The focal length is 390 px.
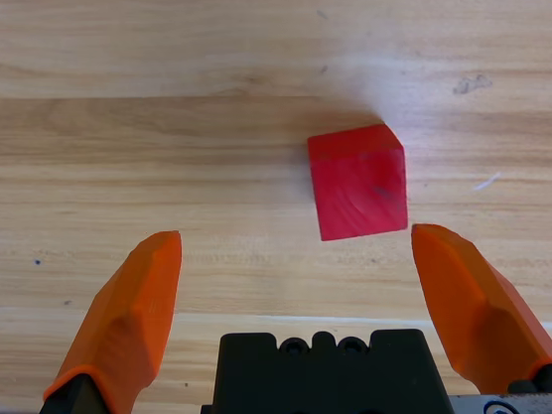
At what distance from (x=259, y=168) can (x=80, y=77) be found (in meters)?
0.10

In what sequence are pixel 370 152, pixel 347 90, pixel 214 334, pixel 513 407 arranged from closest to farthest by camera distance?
pixel 513 407 → pixel 370 152 → pixel 347 90 → pixel 214 334

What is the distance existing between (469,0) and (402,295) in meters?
0.16

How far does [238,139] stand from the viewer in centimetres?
20.5

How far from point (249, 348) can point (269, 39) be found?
0.15 m

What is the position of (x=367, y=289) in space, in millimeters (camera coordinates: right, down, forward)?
(57, 52, 243)

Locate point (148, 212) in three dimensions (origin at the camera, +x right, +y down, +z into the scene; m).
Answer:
(-0.074, 0.004, 0.226)

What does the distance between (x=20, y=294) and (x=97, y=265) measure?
65mm

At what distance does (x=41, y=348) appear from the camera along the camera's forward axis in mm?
279

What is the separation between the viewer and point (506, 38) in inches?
7.05

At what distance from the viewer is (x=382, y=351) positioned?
0.243 feet

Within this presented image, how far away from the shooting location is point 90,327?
0.296 feet

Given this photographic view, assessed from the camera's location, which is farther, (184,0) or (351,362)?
(184,0)

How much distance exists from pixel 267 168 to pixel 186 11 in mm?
84

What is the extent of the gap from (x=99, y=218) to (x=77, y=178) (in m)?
0.03

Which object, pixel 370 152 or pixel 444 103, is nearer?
pixel 370 152

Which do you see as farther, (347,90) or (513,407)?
(347,90)

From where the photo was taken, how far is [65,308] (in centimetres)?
26.1

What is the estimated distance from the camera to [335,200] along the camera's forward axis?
17.2 cm

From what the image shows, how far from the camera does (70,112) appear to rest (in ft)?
0.67

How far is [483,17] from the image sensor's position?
0.578 feet

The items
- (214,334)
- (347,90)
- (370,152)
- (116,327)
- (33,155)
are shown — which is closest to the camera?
(116,327)

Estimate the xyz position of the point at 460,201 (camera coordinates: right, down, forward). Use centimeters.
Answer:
(10.1, -0.3, 21.4)
